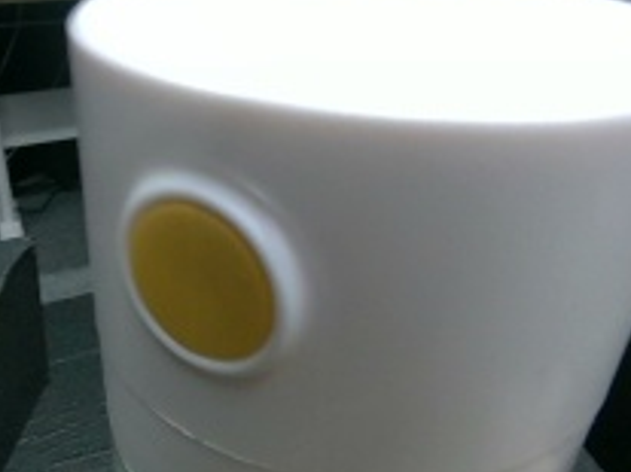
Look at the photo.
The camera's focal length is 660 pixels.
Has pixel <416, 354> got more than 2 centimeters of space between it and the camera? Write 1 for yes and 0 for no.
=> 1
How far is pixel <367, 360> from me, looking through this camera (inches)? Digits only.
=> 2.3
